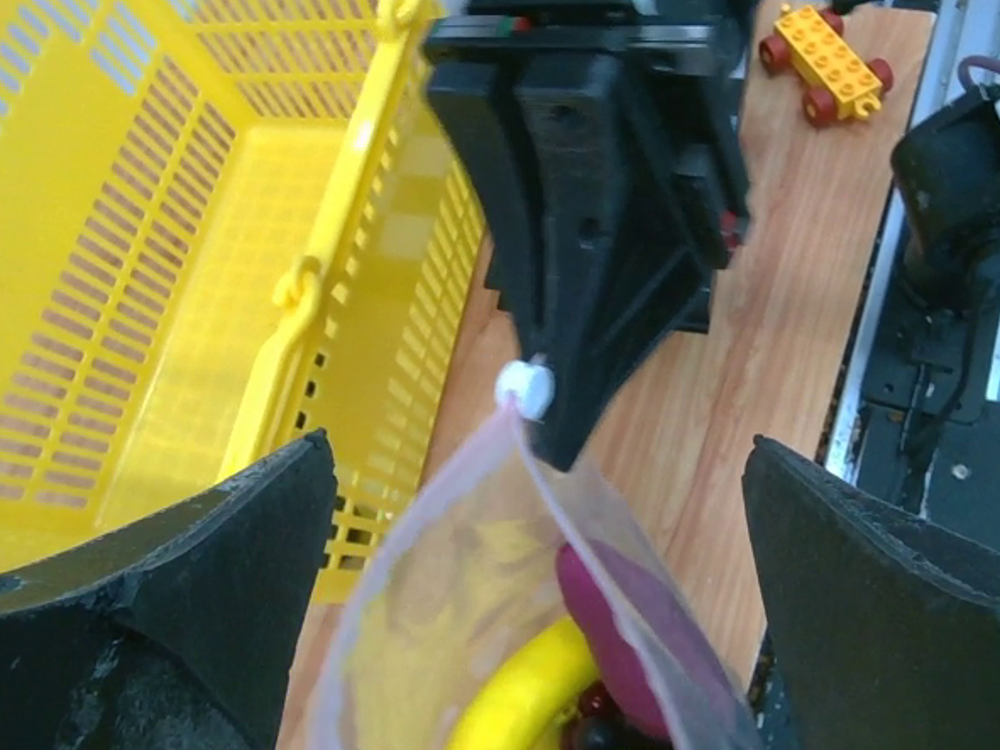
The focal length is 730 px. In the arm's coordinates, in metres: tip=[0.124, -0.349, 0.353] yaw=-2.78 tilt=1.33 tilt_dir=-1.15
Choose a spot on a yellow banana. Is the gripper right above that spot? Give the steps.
Yellow banana: pixel (525, 716)
Where the gripper would land: (666, 616)
Gap right in the picture: about -0.050 m
Gap up in the picture: about -0.054 m
Picture right, in the arm's axes = (cos(yaw), sin(yaw)) = (cos(-2.78), sin(-2.78)) = (-0.935, -0.354)
Picture up, in the arm's axes = (-sin(yaw), cos(yaw)) = (0.354, -0.935)
Move = gap right * picture right + gap up * picture up = -0.050 * (-0.935, -0.354) + (-0.054) * (0.354, -0.935) = (0.028, 0.068) m
Target = tip + move = (0.124, -0.349) + (0.028, 0.068) = (0.152, -0.281) m
Length of the move = sqrt(0.028^2 + 0.068^2) = 0.074 m
Lined up (within 0.02 m)? 0.074 >= 0.02, so no
